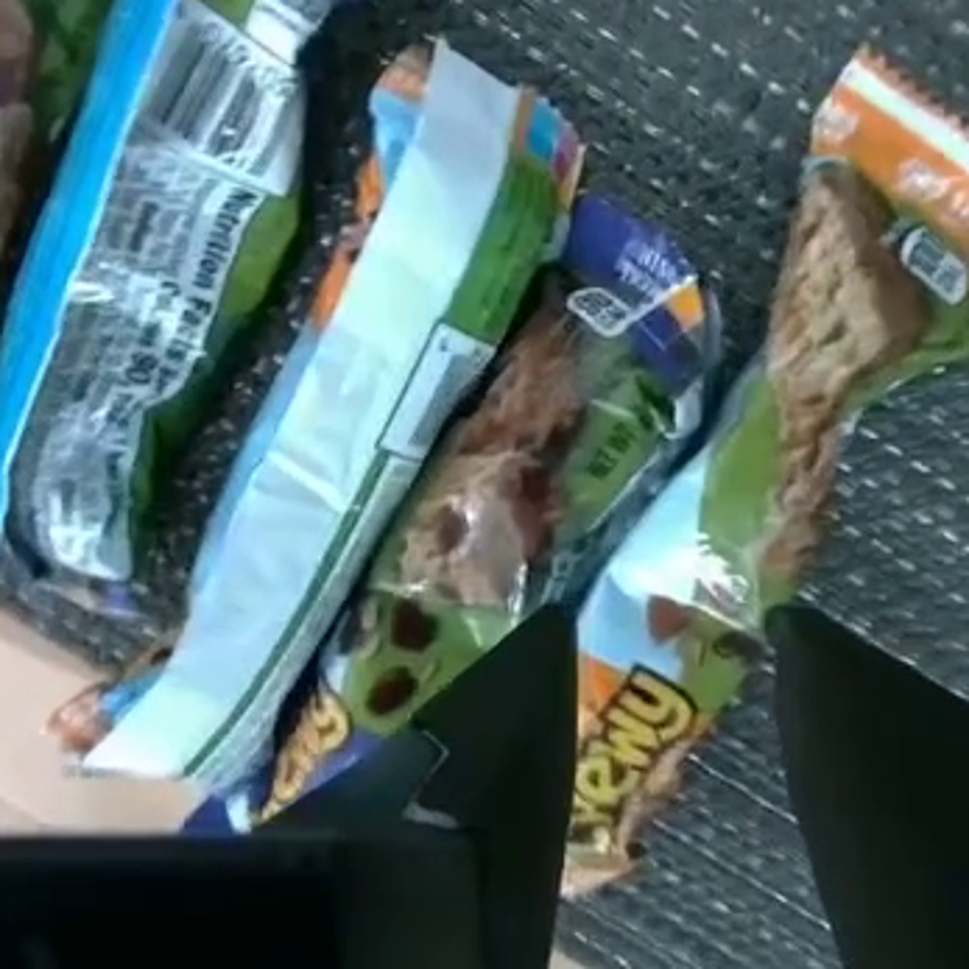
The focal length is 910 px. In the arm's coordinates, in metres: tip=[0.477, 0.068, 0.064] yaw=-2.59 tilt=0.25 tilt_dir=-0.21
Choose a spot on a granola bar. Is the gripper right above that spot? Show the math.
Granola bar: at (657, 707)
Spot straight below the gripper: (692, 592)
Gap right in the picture: about -0.005 m
Gap up in the picture: about -0.019 m
Picture right, in the arm's axes = (cos(yaw), sin(yaw)) = (cos(-2.59), sin(-2.59)) = (-0.852, -0.524)
Picture up, in the arm's axes = (-sin(yaw), cos(yaw)) = (0.524, -0.852)
Move = gap right * picture right + gap up * picture up = -0.005 * (-0.852, -0.524) + (-0.019) * (0.524, -0.852) = (-0.006, 0.019) m
Goal = tip + move = (0.477, 0.068) + (-0.006, 0.019) = (0.471, 0.087) m
Distance to move = sqrt((-0.006)^2 + 0.019^2) = 0.01992 m
Lined up (within 0.02 m)? 0.01992 < 0.02, so yes
